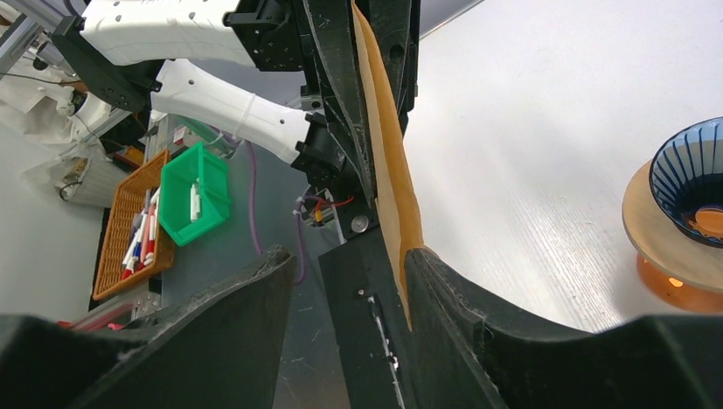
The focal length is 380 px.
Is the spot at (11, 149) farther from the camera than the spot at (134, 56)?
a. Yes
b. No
a
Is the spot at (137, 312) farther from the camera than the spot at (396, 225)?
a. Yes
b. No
a
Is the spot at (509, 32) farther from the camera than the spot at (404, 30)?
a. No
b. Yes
b
